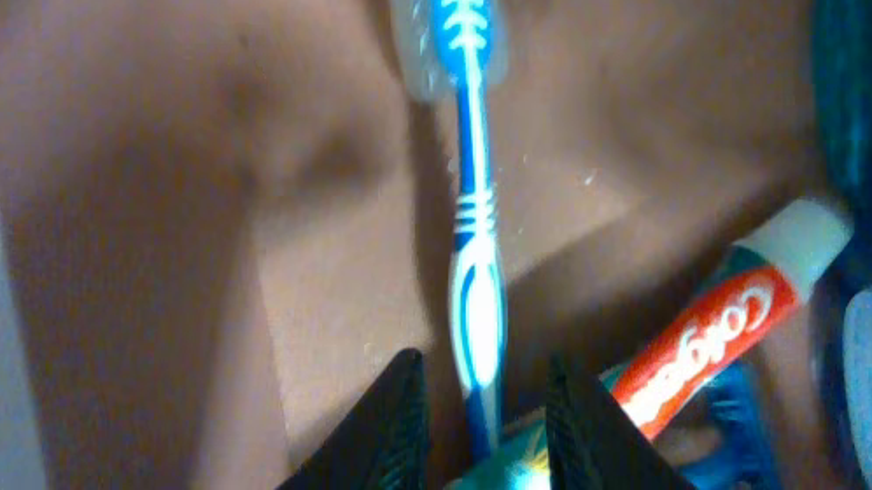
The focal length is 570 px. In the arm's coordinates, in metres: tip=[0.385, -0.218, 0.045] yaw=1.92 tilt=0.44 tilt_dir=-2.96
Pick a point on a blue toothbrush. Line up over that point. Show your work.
Blue toothbrush: pixel (449, 32)
Spot straight below the gripper: (475, 315)
Error right in the picture ≈ -0.008 m
Error up in the picture ≈ 0.063 m
Picture right, in the arm's axes = (cos(yaw), sin(yaw)) = (cos(1.92), sin(1.92)) = (-0.342, 0.940)
Picture up, in the arm's axes = (-sin(yaw), cos(yaw)) = (-0.940, -0.342)
Move = error right * picture right + error up * picture up = -0.008 * (-0.342, 0.940) + 0.063 * (-0.940, -0.342) = (-0.056, -0.029) m
New position = tip + move = (0.385, -0.218) + (-0.056, -0.029) = (0.329, -0.247) m
Distance to move = sqrt((-0.056)^2 + (-0.029)^2) = 0.063 m
Already lined up (within 0.02 m)? 0.063 >= 0.02, so no
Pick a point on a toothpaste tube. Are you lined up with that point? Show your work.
Toothpaste tube: pixel (767, 273)
Spot straight below the gripper: (475, 315)
Error right in the picture ≈ 0.069 m
Error up in the picture ≈ 0.011 m
Picture right, in the arm's axes = (cos(yaw), sin(yaw)) = (cos(1.92), sin(1.92)) = (-0.342, 0.940)
Picture up, in the arm's axes = (-sin(yaw), cos(yaw)) = (-0.940, -0.342)
Move = error right * picture right + error up * picture up = 0.069 * (-0.342, 0.940) + 0.011 * (-0.940, -0.342) = (-0.034, 0.061) m
New position = tip + move = (0.385, -0.218) + (-0.034, 0.061) = (0.351, -0.157) m
Distance to move = sqrt((-0.034)^2 + 0.061^2) = 0.070 m
Lined up (within 0.02 m)? 0.070 >= 0.02, so no
